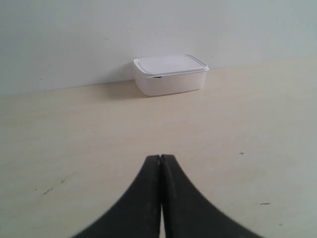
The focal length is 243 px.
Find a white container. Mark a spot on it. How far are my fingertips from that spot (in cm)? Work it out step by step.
Where the fingertips would meet: at (160, 172), depth: about 12.0 cm
White container: at (170, 74), depth: about 59.6 cm
Ahead = object depth - fingertip depth = 59.6 - 12.0 = 47.6 cm
Right of the fingertips: about 3.0 cm
Down from the fingertips: about -11.4 cm
Distance = sqrt(ahead^2 + right^2 + down^2) = sqrt(47.6^2 + 3.0^2 + (-11.4)^2) = 49.0 cm
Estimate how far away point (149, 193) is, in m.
0.082
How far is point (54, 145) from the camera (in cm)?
44.2
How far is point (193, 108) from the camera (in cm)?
56.9
